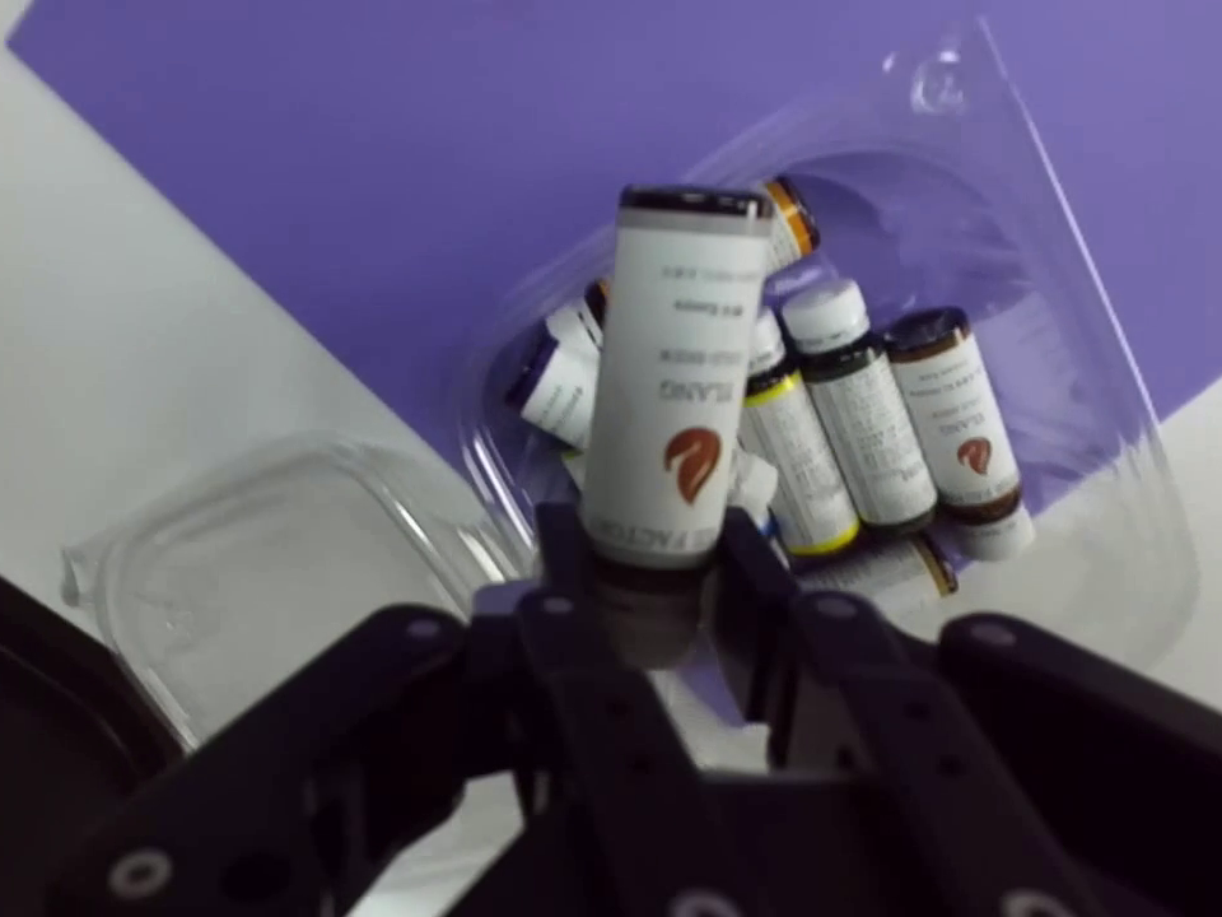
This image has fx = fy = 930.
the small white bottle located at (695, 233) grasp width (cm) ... 2
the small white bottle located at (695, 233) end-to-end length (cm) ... 6
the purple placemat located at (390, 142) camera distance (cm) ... 27
